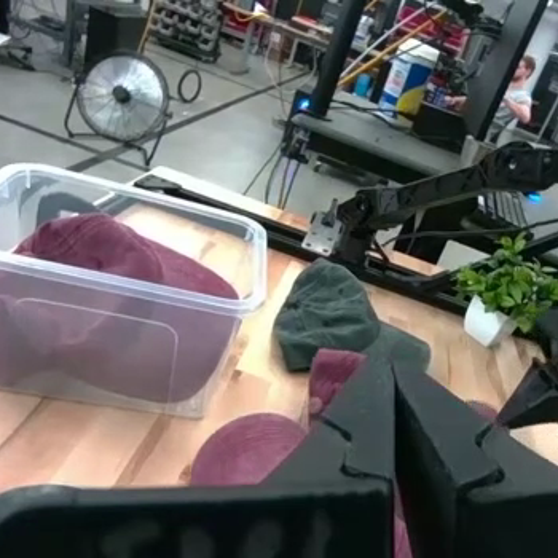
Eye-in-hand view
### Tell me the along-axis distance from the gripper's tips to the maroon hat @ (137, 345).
approximately 29.1 centimeters

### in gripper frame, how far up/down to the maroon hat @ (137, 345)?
13.3 centimeters down

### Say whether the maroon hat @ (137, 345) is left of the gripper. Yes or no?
yes

